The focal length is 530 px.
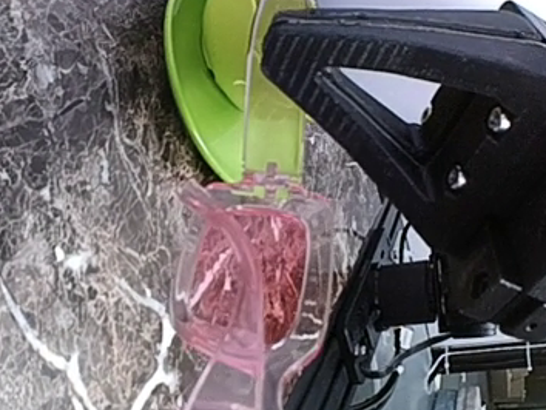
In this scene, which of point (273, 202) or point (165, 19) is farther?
point (165, 19)

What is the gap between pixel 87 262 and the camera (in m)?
0.209

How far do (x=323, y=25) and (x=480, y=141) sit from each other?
51 millimetres

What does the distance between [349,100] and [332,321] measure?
1.032ft

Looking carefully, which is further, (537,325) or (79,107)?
(79,107)

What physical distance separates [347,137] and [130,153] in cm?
13.4

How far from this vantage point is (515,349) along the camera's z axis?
0.701 meters

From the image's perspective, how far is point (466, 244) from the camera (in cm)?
15.0

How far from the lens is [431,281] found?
0.487 meters

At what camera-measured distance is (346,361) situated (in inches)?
17.45

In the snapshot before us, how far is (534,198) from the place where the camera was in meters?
0.135

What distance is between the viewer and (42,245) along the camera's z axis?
190mm

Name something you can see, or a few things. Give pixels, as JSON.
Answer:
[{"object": "red-pink sunglasses", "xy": [235, 341]}]

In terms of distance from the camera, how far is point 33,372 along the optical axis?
0.570ft

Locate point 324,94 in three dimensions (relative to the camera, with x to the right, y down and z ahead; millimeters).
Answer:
(14, -30, 141)

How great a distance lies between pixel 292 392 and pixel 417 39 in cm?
28.2

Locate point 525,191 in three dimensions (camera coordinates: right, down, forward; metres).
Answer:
(0.070, -0.005, 0.137)
